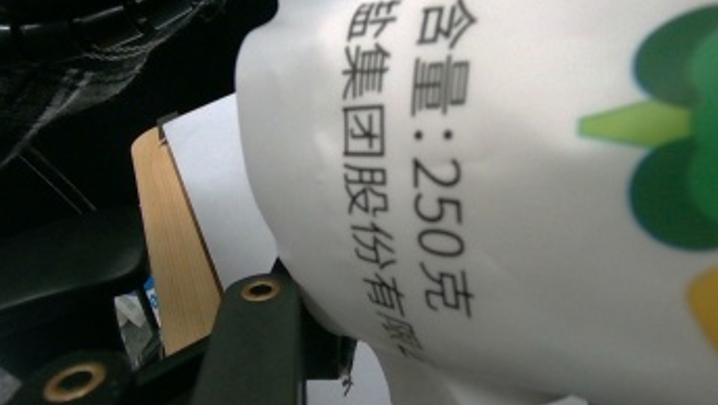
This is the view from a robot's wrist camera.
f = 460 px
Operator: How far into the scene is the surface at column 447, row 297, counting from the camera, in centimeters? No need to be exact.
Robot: 6 cm from the camera.
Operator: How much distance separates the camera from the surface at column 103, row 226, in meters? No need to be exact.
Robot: 0.38 m from the camera.
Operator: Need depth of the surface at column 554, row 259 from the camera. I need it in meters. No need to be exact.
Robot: Close to 0.05 m.
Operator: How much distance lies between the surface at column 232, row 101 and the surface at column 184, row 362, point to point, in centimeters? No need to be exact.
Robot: Around 34 cm.
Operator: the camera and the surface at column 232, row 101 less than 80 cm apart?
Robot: Yes
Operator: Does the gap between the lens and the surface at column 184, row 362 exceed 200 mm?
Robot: No
